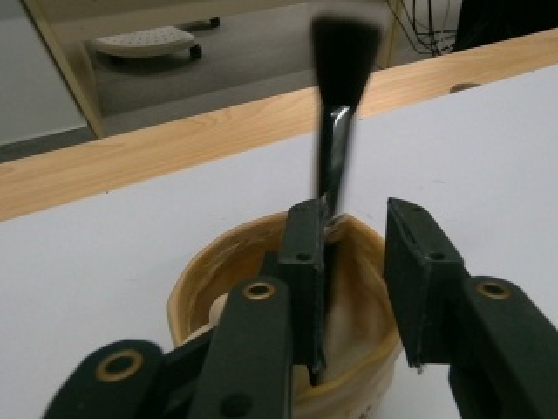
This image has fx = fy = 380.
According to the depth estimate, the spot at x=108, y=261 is 23.4 centimeters from the camera.
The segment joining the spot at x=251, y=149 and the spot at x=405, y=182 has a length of 13.4 centimeters.
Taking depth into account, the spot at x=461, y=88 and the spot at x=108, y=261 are 35.8 centimeters apart.
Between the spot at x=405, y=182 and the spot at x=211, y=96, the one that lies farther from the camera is the spot at x=211, y=96.
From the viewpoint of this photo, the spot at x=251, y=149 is 32.7 centimeters away.
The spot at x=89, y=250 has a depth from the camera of 23.9 centimeters.
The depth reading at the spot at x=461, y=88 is 37.5 centimeters.
